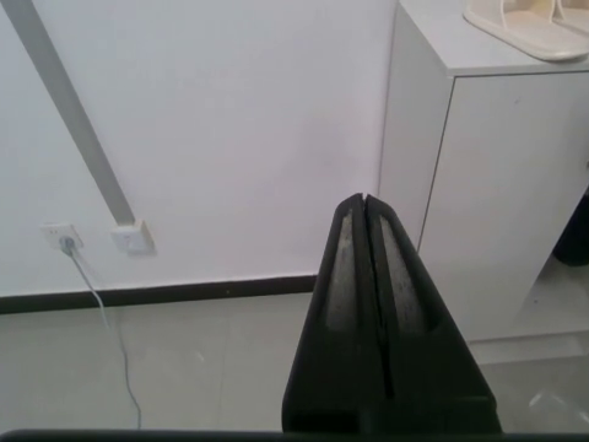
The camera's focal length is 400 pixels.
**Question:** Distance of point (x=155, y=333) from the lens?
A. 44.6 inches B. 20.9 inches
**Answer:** A

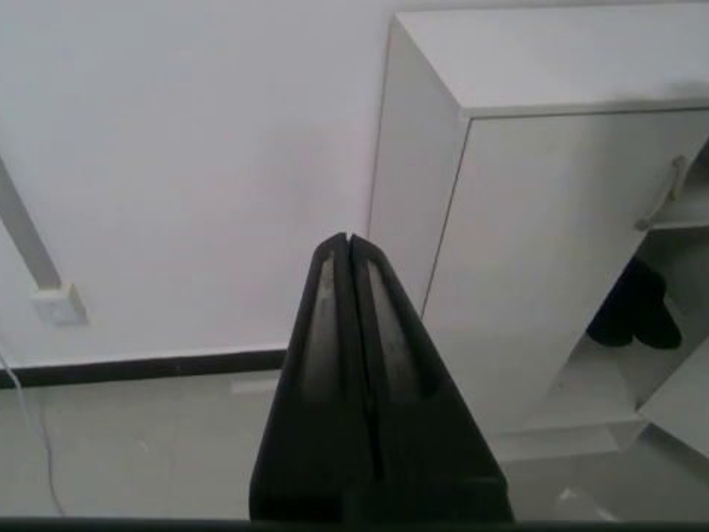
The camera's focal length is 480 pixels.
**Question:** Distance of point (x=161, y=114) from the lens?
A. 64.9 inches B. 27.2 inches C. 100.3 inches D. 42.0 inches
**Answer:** B

